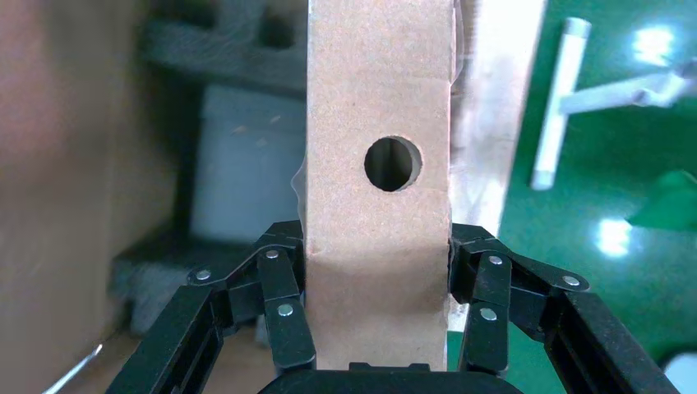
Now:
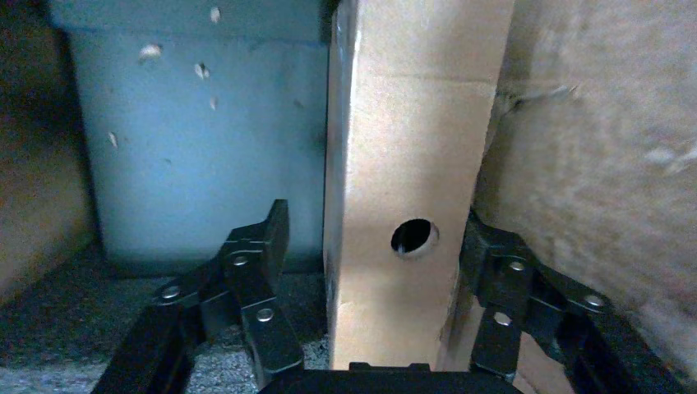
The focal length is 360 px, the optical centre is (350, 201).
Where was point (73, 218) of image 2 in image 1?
[178, 209]
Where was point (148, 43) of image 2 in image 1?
[240, 125]
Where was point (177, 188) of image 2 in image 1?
[236, 200]
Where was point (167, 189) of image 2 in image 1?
[230, 200]
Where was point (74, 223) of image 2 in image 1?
[178, 211]
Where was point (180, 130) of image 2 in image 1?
[244, 169]
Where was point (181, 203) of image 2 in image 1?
[235, 209]
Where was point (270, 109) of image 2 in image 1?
[292, 165]
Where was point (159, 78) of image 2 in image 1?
[239, 143]
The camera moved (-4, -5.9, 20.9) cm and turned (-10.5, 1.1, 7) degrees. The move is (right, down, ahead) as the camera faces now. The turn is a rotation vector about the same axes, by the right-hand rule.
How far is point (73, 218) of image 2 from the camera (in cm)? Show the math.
In image 1: (178, 209)
Lens distortion: small
With the camera's turn undone = (178, 209) rotated by (10.5, -1.1, -7) degrees = (166, 164)
Parallax in x = 166 - 73 = 93 px
Pixels from centre = 166 - 350 = -184 px
Depth = (focal length × move right - pixels from centre × move ahead) / parallax = (360 × (-4) - (-184) × 20.9) / 93 = (-1440 - (-3845.6)) / 93 = 2405.6 / 93 = 25.9 cm
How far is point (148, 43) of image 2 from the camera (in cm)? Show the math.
In image 1: (240, 125)
Lens distortion: small
With the camera's turn undone = (240, 125) rotated by (10.5, -1.1, -7) degrees = (213, 68)
Parallax in x = 213 - 148 = 65 px
Pixels from centre = 213 - 350 = -137 px
Depth = (focal length × move right - pixels from centre × move ahead) / parallax = (360 × (-4) - (-137) × 20.9) / 65 = (-1440 - (-2863.3)) / 65 = 1423.3 / 65 = 21.9 cm
